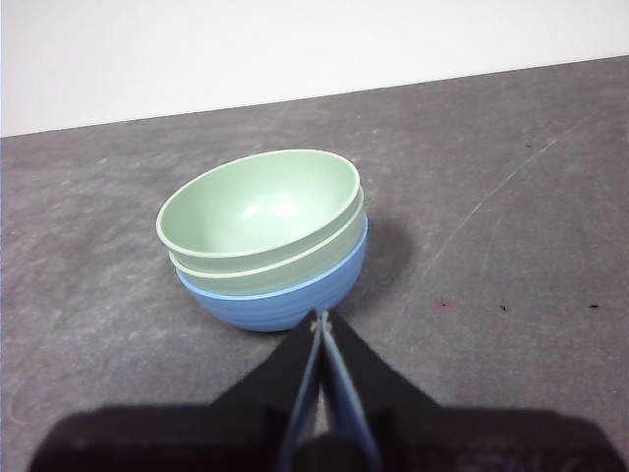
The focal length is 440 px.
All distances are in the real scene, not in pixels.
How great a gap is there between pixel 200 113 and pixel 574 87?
0.595m

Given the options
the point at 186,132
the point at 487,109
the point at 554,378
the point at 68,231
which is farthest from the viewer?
the point at 186,132

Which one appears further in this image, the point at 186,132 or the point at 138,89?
the point at 138,89

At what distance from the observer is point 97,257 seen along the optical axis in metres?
0.439

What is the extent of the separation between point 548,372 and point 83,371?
0.300 meters

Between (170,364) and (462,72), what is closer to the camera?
(170,364)

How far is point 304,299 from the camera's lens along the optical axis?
26.9cm

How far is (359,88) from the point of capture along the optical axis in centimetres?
73.8

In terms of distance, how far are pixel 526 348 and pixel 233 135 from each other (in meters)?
0.533

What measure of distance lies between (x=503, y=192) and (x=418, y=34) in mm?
381

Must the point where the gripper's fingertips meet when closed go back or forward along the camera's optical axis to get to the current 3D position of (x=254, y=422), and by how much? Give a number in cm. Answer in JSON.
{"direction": "back", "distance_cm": 7.9}

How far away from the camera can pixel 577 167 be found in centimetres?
41.4

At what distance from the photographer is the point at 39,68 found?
0.813 metres

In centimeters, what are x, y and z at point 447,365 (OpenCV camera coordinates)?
(7.4, 7.7, 26.2)

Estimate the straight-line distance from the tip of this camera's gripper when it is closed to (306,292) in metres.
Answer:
0.132

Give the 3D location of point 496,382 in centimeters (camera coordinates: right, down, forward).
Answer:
(9.7, 8.2, 24.6)

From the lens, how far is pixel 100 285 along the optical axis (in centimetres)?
39.6

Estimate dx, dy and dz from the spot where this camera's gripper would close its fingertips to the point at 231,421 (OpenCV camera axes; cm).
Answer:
(-1.1, -0.3, -7.9)

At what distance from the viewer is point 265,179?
0.357 m

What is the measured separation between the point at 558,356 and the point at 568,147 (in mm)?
277

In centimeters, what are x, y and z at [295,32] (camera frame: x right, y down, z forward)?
(-4.3, -31.9, 70.4)

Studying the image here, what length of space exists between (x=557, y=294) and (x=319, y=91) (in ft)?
1.847

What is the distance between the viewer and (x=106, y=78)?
804mm

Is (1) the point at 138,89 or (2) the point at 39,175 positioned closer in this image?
(2) the point at 39,175

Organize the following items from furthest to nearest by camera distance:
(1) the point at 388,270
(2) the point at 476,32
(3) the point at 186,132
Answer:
(3) the point at 186,132, (2) the point at 476,32, (1) the point at 388,270

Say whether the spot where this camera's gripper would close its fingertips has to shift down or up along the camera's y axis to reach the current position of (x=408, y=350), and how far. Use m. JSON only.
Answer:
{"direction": "down", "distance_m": 0.046}

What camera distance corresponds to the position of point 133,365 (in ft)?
1.011
